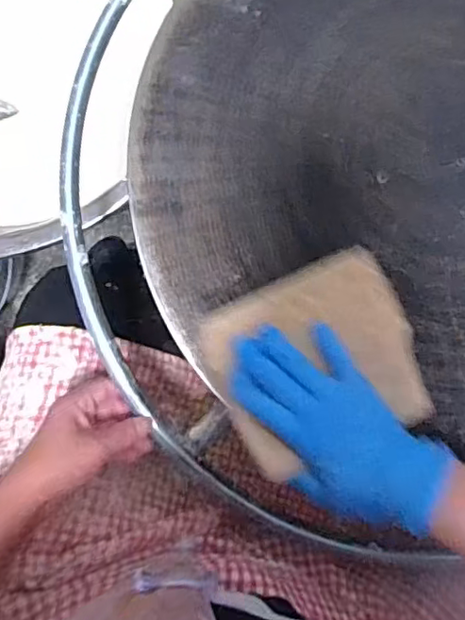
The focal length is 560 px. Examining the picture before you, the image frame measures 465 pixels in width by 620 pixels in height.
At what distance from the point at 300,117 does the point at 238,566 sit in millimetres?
371

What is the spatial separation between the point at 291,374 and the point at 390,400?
9.0cm

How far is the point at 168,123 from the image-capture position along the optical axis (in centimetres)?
47.3

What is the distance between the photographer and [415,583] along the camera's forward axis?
0.582 meters

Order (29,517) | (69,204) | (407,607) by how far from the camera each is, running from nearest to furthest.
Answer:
(29,517), (69,204), (407,607)

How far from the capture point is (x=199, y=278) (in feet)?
1.582

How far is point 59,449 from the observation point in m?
0.480

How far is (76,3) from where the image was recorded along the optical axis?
2.596 ft

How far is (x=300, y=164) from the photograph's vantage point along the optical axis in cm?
47.5

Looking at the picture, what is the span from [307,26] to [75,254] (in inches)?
11.58

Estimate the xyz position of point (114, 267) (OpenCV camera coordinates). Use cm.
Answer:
(-12.6, -5.6, 64.0)

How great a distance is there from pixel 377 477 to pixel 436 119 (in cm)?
30.7

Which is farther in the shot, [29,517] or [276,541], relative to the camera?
[276,541]

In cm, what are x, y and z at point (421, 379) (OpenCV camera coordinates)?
(16.4, 5.4, 47.8)

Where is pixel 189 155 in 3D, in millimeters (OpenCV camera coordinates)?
(-35, -139, 475)

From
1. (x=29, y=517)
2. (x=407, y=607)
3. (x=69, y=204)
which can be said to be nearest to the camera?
(x=29, y=517)

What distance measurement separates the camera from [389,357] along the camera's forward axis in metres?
0.477

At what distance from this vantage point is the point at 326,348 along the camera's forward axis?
47.0 centimetres

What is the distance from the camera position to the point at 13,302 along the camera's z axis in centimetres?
101.2

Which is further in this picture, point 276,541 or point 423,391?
point 276,541

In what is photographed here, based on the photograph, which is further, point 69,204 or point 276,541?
point 276,541

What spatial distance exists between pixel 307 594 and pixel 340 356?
19.6 cm

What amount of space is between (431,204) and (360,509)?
0.833 ft
